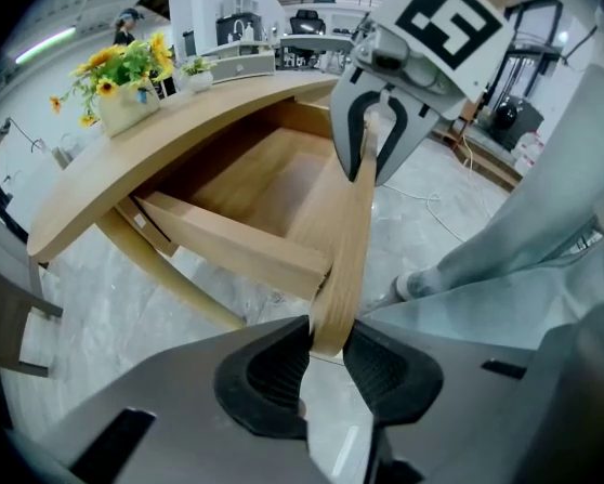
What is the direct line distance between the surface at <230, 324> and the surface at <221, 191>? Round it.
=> ~32 centimeters
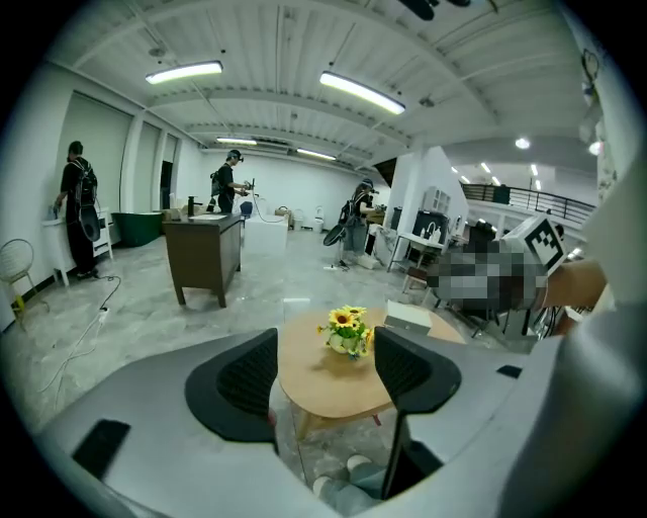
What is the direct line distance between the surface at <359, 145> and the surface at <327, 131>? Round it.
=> ~102 centimeters
